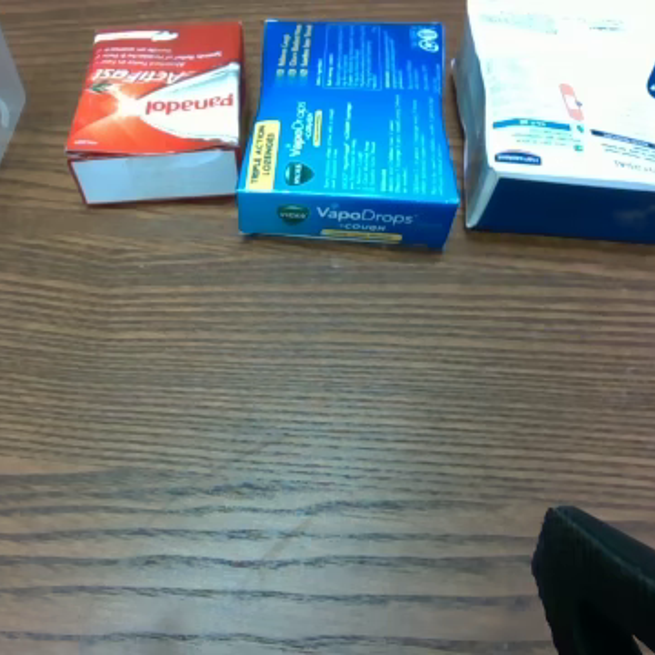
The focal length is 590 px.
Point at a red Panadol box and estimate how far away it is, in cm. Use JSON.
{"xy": [153, 137], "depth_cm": 23.7}
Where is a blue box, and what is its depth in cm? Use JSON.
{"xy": [348, 173], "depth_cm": 22.0}
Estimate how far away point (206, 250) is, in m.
0.243
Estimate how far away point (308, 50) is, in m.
0.259
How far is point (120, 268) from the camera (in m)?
0.240
